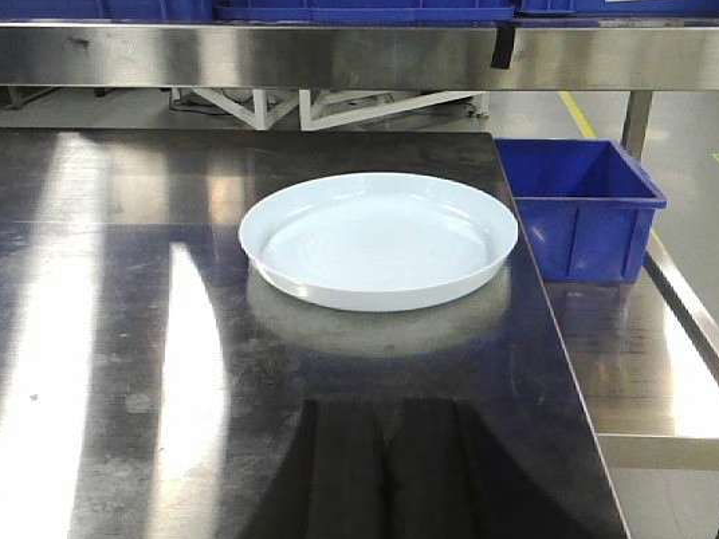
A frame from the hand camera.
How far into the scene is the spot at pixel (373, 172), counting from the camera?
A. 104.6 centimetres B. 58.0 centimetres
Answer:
B.
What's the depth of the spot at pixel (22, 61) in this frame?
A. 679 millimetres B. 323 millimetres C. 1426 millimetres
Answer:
A.
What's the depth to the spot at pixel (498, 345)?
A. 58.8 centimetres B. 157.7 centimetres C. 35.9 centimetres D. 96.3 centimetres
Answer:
C.
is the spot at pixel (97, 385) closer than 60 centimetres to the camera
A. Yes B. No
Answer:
A.
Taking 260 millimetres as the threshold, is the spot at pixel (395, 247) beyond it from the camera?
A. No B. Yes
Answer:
B.
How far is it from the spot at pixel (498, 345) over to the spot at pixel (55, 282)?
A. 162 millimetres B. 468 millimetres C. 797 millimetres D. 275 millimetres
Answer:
D.
